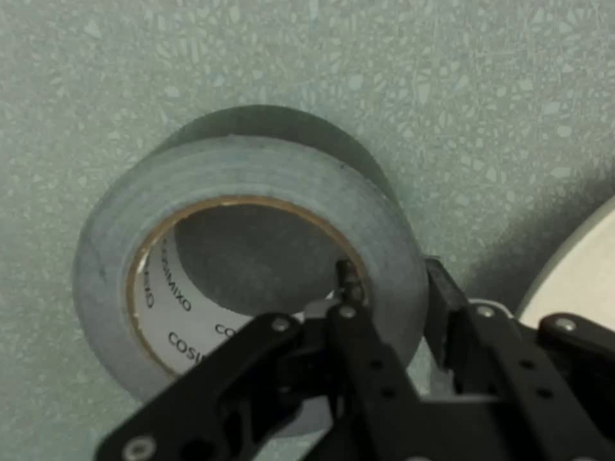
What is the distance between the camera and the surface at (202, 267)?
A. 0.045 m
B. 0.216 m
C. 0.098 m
B

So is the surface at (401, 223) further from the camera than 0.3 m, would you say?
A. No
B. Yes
A

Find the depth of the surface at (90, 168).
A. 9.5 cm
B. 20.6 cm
B

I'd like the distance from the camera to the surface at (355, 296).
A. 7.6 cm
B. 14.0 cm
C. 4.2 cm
B

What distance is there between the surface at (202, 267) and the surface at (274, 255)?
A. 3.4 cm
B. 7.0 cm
A

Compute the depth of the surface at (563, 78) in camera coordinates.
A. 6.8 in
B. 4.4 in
A

